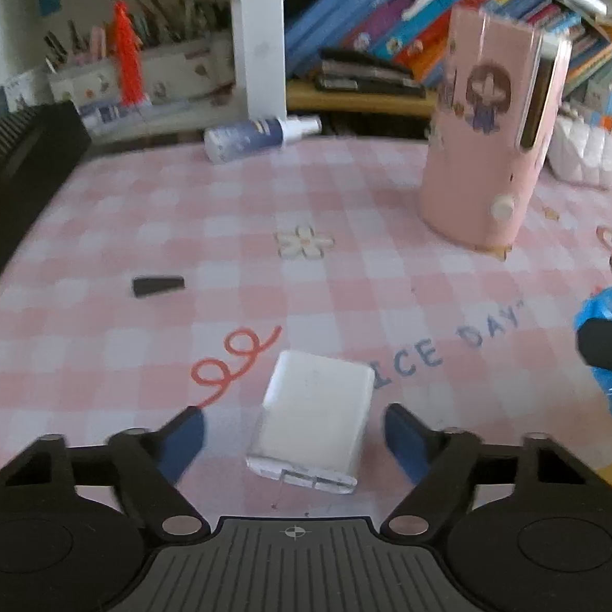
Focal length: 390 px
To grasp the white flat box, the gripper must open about four centimetres.
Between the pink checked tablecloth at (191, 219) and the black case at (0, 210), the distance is eighteen centimetres.
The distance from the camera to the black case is twenty-five centimetres.
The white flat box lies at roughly fifteen centimetres from the camera.
